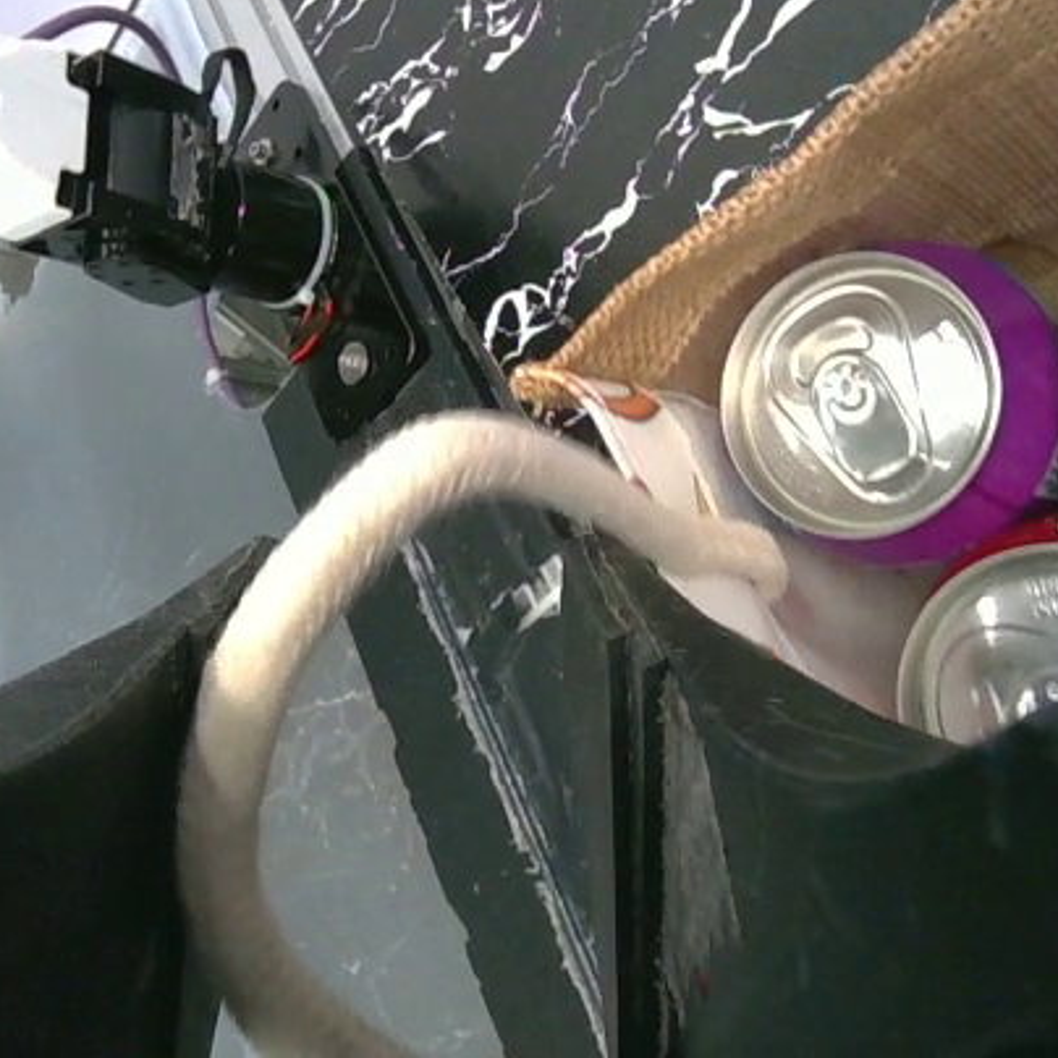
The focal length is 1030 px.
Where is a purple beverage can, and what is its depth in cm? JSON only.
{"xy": [894, 375], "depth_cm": 18.6}
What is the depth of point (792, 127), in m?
0.336
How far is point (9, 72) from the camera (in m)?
0.363
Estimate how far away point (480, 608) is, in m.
0.410
